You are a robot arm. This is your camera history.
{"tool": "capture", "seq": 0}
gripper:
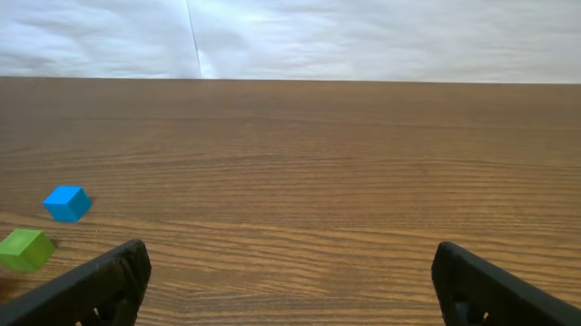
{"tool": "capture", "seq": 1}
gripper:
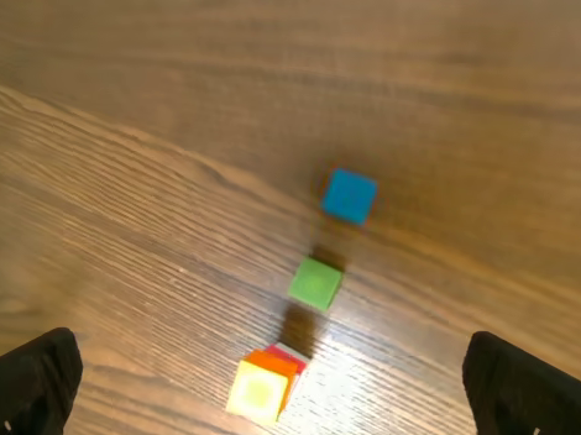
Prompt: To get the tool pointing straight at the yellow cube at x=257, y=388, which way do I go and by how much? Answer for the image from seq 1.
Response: left: 0.7 centimetres; down: 9.7 centimetres

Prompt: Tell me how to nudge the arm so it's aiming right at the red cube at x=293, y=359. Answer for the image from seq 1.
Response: right: 1.3 centimetres; down: 11.0 centimetres

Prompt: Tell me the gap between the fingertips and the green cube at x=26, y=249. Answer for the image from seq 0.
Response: 27.3 centimetres

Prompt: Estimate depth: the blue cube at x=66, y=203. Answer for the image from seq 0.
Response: 29.8 centimetres

